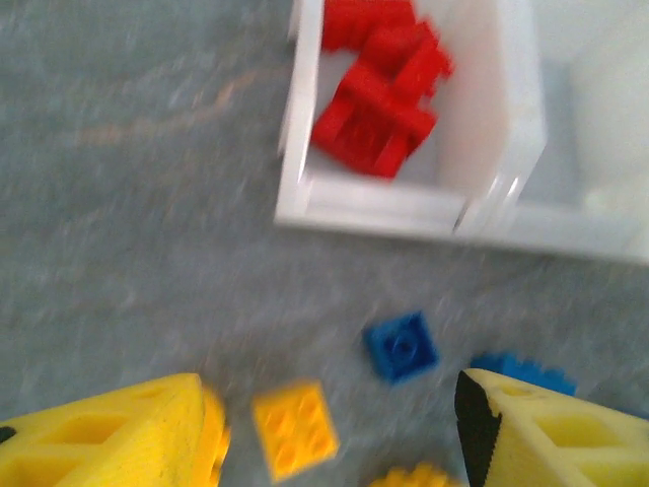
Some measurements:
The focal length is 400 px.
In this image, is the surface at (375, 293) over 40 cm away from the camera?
no
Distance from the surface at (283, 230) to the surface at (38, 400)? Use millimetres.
around 153 mm
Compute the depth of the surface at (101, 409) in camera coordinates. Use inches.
around 2.9 in
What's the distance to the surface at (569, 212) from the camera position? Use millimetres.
around 242 mm
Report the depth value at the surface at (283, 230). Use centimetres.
around 24.4 cm
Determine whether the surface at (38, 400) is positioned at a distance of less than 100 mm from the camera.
no
